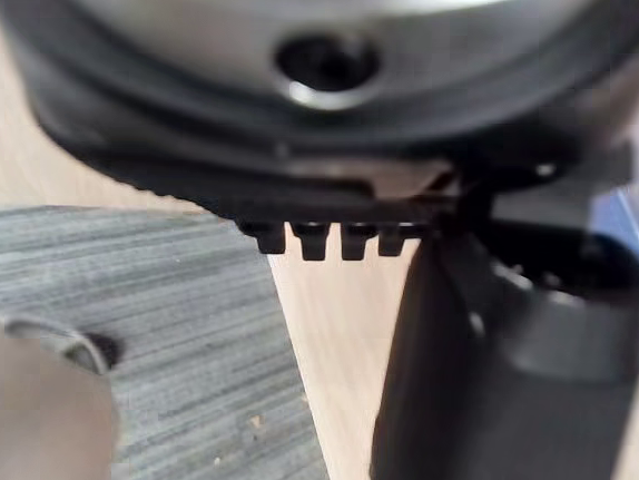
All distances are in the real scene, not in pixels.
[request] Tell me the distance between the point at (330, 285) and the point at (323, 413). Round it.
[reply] 22 centimeters
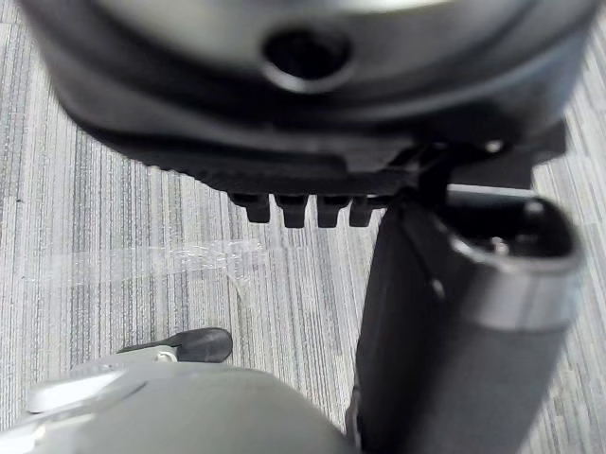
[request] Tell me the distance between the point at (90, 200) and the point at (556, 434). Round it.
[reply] 123 centimeters
